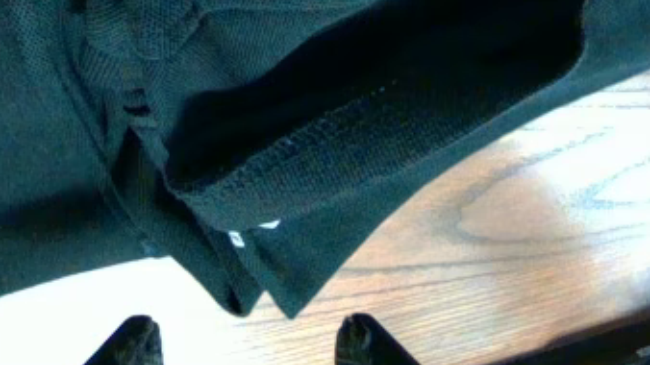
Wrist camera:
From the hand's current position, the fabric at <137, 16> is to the left.
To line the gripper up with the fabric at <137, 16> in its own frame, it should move 2.4 cm left and 3.4 cm up.
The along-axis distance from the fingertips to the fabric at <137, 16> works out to 6.2 cm.
